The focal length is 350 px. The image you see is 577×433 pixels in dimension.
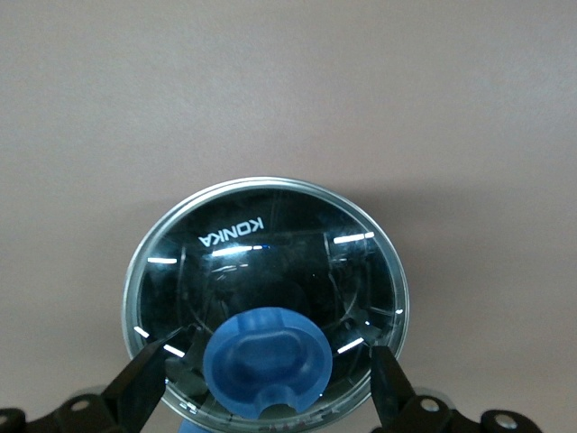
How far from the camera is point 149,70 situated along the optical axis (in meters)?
0.263

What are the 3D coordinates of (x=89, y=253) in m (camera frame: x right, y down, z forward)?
(-0.168, 0.027, 0.290)

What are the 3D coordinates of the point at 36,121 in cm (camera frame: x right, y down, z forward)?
(-19.6, -7.6, 26.6)

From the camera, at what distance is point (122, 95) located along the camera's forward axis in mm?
266

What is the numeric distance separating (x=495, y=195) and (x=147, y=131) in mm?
296

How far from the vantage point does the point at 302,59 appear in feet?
0.883

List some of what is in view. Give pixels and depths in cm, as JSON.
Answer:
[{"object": "blue knob", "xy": [265, 359], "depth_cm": 16.7}]

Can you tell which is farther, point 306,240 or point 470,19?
point 470,19

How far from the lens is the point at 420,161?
29.1 centimetres

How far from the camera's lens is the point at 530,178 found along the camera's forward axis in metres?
0.300

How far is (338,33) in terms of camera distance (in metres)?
0.267

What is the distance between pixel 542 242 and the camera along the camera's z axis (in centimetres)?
31.3

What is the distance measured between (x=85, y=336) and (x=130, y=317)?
0.131m

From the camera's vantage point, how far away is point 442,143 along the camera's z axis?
28.9 centimetres

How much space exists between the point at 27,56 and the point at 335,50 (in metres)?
0.230

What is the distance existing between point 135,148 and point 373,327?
0.727ft

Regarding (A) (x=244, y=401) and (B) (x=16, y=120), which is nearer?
(A) (x=244, y=401)

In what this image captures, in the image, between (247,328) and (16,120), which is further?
(16,120)
